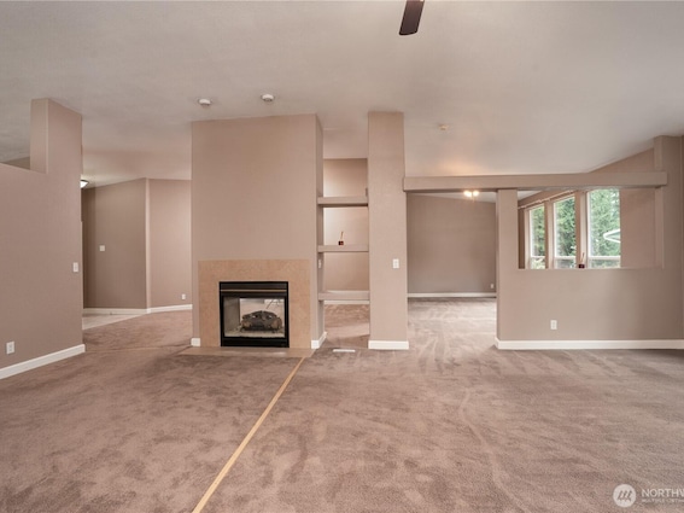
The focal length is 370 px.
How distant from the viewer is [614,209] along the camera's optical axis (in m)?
6.96

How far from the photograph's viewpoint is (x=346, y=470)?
2106 mm

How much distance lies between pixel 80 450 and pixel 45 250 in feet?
9.87

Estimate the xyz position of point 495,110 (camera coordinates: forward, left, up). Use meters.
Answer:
(4.63, -1.89, 1.81)

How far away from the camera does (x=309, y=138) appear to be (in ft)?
16.0

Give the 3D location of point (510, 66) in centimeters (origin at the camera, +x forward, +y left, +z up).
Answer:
(354, -159, 179)

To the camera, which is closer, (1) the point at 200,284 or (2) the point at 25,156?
(1) the point at 200,284

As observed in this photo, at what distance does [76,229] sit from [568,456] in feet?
18.5

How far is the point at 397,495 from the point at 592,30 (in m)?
3.58

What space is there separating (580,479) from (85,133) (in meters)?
6.81

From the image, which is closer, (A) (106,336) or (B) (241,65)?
(B) (241,65)

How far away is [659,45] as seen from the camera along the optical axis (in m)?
3.10

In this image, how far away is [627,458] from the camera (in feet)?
7.34

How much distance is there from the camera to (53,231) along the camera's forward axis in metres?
4.44

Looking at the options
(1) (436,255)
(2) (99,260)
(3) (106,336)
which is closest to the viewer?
(3) (106,336)

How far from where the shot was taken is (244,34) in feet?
9.95

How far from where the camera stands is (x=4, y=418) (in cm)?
282

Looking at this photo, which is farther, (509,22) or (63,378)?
(63,378)

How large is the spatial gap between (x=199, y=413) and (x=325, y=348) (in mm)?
2247

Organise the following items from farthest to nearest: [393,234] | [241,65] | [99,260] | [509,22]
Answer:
[99,260], [393,234], [241,65], [509,22]

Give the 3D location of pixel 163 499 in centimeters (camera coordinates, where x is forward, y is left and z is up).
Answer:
(184, 89, -121)

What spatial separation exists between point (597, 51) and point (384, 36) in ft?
6.07

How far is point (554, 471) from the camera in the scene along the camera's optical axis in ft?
6.87
